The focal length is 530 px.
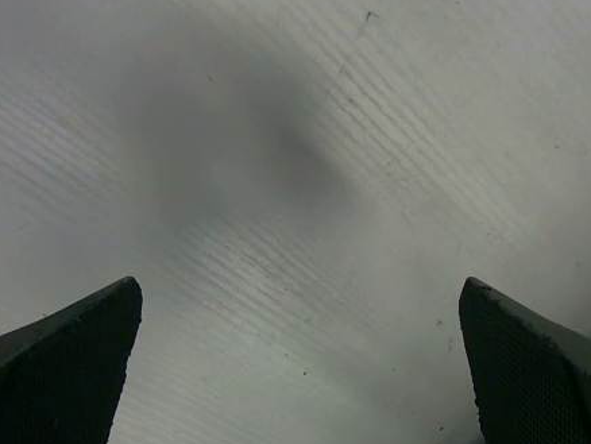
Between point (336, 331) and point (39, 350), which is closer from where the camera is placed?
point (39, 350)

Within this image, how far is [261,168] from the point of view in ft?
0.599

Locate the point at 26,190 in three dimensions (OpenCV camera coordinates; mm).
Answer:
(-87, -10, 174)

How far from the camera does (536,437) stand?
8.9 centimetres

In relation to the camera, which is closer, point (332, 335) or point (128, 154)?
point (128, 154)

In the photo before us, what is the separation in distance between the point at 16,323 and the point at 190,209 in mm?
74

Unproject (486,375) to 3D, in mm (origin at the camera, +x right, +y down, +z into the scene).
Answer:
(44, 35, 118)

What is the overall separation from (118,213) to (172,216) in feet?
0.058

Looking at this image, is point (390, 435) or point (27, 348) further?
point (390, 435)

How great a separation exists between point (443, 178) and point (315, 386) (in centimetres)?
9.9

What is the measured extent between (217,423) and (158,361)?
38 millimetres

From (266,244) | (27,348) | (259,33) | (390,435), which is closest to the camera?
(27,348)

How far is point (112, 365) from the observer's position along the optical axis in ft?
0.444

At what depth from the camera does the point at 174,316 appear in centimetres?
19.7

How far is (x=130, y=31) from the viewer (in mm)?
163

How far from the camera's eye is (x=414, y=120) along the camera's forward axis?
0.184 meters

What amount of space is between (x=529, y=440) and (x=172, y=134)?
0.135 meters

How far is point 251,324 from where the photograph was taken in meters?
0.202

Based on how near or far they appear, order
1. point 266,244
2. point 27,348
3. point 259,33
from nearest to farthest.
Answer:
point 27,348, point 259,33, point 266,244

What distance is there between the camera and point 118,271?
0.617 ft

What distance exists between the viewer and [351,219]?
0.193m

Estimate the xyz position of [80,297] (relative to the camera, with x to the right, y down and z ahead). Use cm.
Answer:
(-7.6, 2.7, 18.9)
